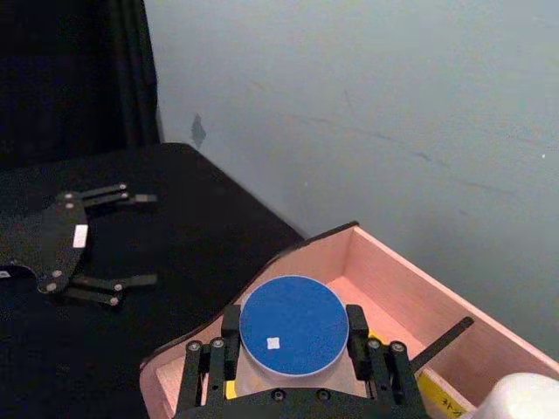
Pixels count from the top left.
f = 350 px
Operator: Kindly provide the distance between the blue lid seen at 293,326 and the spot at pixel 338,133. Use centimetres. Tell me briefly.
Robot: About 29.4 centimetres, straight-line.
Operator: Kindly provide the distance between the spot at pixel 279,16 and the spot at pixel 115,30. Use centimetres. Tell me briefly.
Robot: About 48.5 centimetres, straight-line.
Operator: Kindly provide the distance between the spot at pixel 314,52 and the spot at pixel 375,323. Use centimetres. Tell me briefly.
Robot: About 29.7 centimetres, straight-line.
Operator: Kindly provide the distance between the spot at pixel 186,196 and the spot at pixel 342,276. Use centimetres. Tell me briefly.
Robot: About 35.2 centimetres, straight-line.
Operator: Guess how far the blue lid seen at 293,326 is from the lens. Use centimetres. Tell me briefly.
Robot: The blue lid seen at 293,326 sits about 14.4 centimetres away.
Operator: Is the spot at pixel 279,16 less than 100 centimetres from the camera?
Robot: Yes
